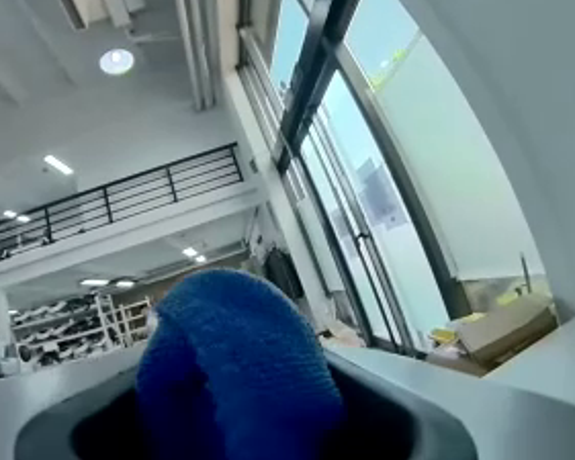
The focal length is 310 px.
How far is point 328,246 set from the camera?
3492mm

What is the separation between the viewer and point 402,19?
1.358 m

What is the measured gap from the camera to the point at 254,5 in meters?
3.412

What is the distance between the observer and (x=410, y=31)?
1356mm

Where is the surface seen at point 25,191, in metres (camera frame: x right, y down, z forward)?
(-5.093, -0.642, 4.726)

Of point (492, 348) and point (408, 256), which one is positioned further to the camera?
point (408, 256)

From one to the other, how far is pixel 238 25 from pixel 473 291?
4.253 meters

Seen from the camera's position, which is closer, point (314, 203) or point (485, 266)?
point (485, 266)

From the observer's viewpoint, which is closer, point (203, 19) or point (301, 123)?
point (301, 123)

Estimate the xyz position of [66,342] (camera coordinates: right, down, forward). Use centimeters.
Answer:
(-397.2, 219.5, 472.1)

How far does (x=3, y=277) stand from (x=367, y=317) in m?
6.135

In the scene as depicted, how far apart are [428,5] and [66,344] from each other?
662.1 centimetres

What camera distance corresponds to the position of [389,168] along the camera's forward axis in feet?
6.149

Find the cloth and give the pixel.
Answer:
[234, 416]

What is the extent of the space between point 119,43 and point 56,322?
17.072 feet

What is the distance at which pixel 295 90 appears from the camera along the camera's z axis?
2.650 m

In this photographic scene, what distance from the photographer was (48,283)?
17.053 ft

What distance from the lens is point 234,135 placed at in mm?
5570
